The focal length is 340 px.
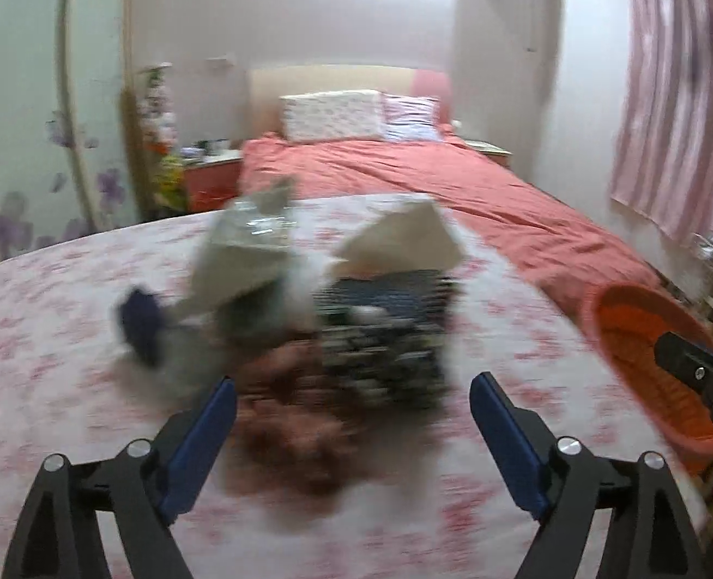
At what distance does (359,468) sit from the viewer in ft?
0.524

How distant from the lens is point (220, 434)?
0.093 meters

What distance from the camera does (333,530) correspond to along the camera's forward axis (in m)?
0.130

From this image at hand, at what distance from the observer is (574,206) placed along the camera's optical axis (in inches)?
93.75

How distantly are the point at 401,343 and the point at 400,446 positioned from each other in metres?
0.059

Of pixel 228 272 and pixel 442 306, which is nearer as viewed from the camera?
pixel 228 272

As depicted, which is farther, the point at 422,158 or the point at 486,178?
the point at 422,158

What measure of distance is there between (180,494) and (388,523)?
11.2 cm

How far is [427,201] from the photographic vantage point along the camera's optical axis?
292 millimetres

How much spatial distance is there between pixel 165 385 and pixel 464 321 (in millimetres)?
224

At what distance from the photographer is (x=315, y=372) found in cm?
18.6

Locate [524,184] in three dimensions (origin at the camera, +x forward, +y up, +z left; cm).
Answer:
(146.2, 52.2, -83.4)

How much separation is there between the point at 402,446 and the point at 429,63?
2.594 meters

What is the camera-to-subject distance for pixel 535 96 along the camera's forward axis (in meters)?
2.328

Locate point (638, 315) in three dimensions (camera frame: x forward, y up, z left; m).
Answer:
(0.330, -0.033, -0.377)

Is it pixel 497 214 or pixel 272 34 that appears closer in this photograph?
pixel 497 214

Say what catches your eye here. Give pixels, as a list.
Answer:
- floral sheet (30,353)

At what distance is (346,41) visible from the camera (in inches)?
71.06
